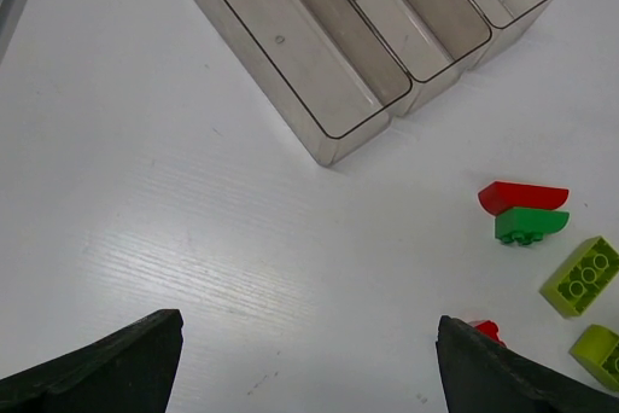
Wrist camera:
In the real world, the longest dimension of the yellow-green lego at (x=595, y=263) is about 6.9 cm.
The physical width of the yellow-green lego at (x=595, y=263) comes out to 3.7 cm.
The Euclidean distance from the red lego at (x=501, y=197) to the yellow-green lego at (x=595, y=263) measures 10.3 cm.
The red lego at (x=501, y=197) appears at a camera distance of 37.1 cm.
